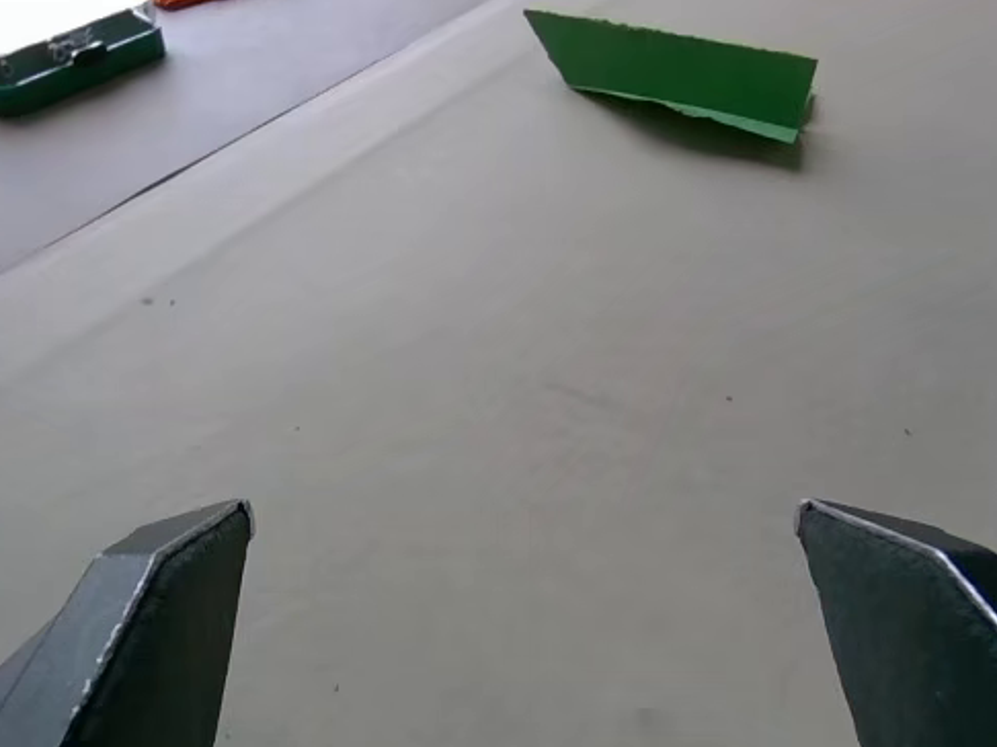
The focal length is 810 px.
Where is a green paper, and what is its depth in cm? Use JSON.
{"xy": [753, 89], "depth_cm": 32.4}
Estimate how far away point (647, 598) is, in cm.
18.8
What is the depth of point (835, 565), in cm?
9.5
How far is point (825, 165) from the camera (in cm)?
31.8
